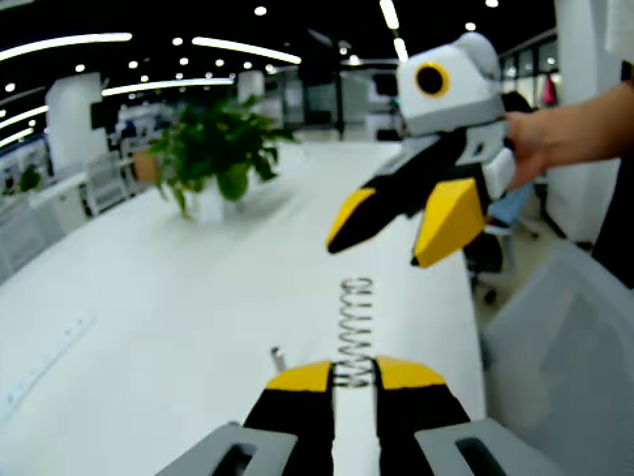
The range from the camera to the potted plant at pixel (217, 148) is 55 centimeters.
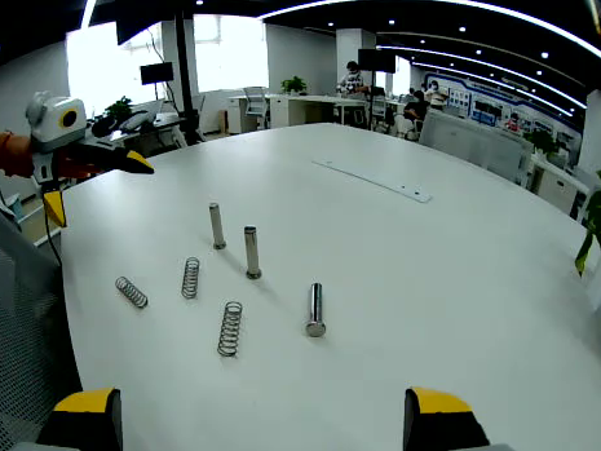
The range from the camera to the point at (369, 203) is 46 centimeters.
